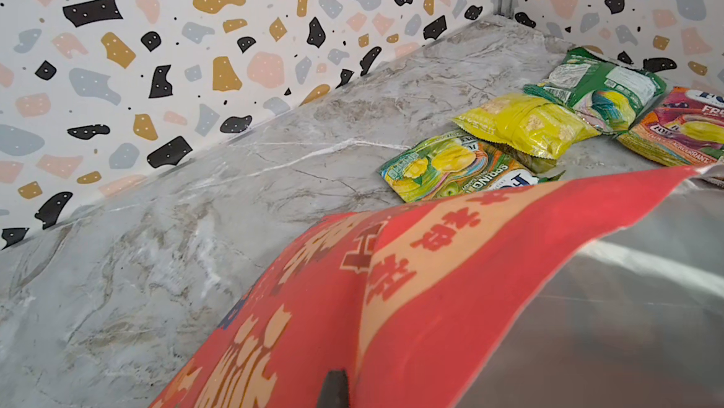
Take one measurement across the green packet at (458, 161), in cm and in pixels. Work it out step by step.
Physical size ≈ 15.0 cm
Opposite edges: (380, 173), (512, 154)
Size in pixels = √((512 − 380)² + (173 − 154)²) = 133 px
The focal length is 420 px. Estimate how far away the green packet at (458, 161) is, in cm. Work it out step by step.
Distance = focal length × physical size ÷ size in pixels = 420 × 15.0 ÷ 133 = 47.4 cm
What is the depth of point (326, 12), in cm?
62.0
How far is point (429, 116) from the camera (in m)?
0.580
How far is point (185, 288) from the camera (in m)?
0.412
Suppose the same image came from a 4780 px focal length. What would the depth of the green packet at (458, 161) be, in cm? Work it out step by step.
Distance = focal length × physical size ÷ size in pixels = 4780 × 15.0 ÷ 133 = 539.1 cm
